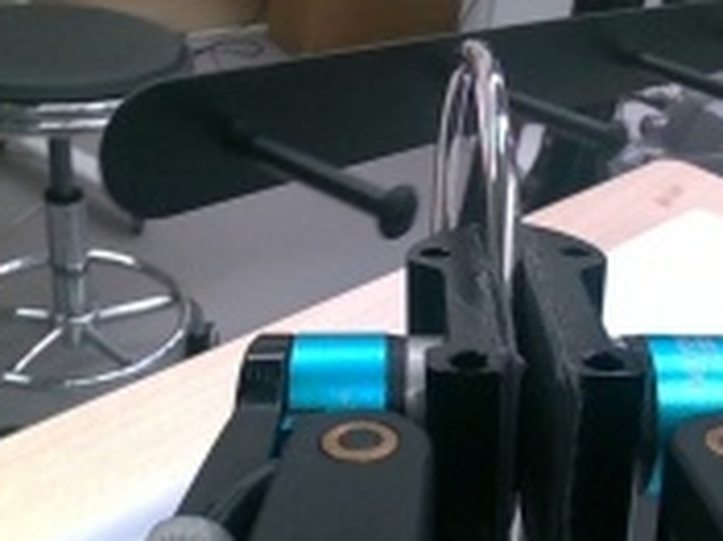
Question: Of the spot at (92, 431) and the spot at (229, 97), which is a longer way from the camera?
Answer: The spot at (92, 431).

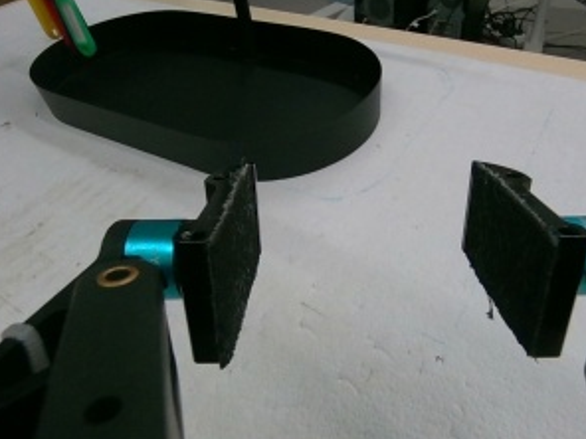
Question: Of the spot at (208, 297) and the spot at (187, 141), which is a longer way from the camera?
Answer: The spot at (187, 141).

